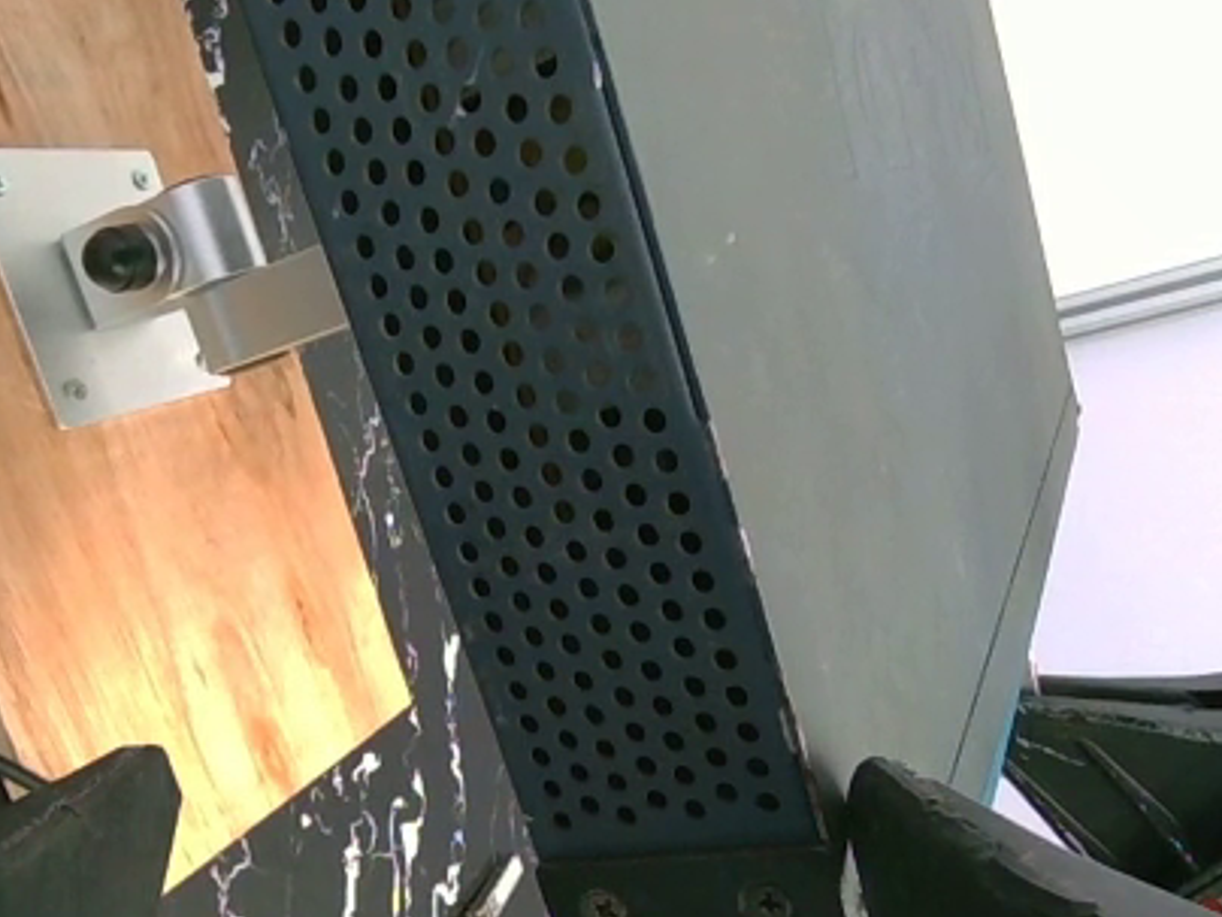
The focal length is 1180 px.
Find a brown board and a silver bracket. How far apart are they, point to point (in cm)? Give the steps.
Brown board: pixel (146, 576), depth ≈ 45.0 cm
Silver bracket: pixel (146, 295), depth ≈ 42.6 cm
Gap in the image plane ≈ 10.1 cm
Depth gap = 45.0 - 42.6 = 2.4 cm
Distance = √(gap in the image plane² + depth gap²) = √(10.1² + 2.4²) = 10.4 cm
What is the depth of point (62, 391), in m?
0.425
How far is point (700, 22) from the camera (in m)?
0.152
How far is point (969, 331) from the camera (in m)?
0.295
